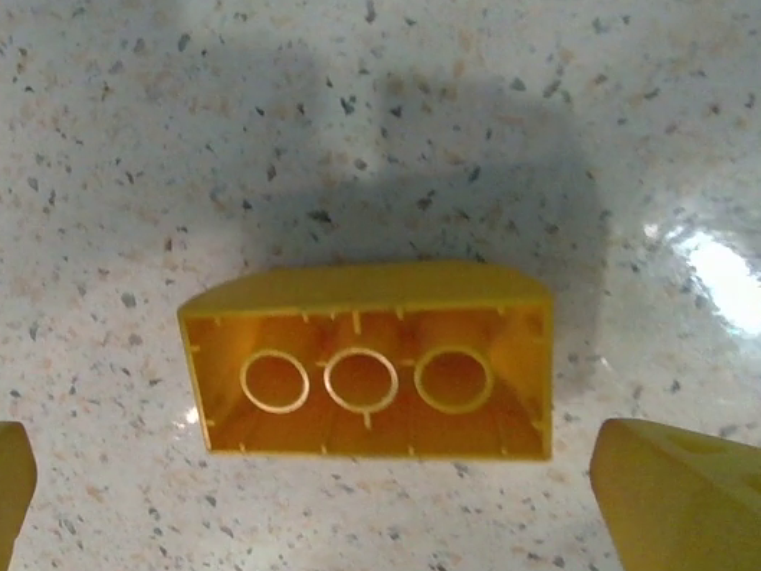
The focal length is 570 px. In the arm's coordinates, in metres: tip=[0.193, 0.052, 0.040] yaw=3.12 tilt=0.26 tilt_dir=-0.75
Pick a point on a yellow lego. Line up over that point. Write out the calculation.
Yellow lego: at (407, 358)
Where the gripper would land: (325, 403)
Offset right in the picture: about 0.015 m
Offset up in the picture: about 0.009 m
Picture right, in the arm's axes = (cos(yaw), sin(yaw)) = (cos(3.12), sin(3.12)) = (-1.000, 0.022)
Picture up, in the arm's axes = (-sin(yaw), cos(yaw)) = (-0.022, -1.000)
Move = offset right * picture right + offset up * picture up = 0.015 * (-1.000, 0.022) + 0.009 * (-0.022, -1.000) = (-0.015, -0.009) m
Target = tip + move = (0.193, 0.052) + (-0.015, -0.009) = (0.178, 0.043) m
Length of the move = sqrt((-0.015)^2 + (-0.009)^2) = 0.017 m
Lined up before the move (within 0.02 m)? 0.017 < 0.02, so yes
